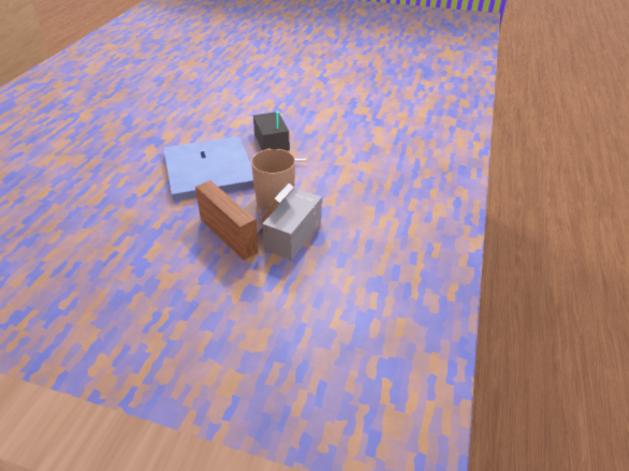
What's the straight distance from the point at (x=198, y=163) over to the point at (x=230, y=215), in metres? 0.24
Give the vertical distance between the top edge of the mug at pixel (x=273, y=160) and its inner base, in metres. 0.08
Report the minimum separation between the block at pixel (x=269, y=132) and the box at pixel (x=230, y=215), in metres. 0.20
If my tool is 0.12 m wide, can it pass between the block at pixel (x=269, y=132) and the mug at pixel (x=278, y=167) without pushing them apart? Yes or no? no
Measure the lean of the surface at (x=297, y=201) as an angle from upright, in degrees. 90
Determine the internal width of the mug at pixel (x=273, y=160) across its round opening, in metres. 0.07
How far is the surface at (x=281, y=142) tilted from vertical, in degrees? 0
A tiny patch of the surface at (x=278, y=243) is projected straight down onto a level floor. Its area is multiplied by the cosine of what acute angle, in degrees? 90
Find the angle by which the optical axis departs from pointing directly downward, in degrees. 49
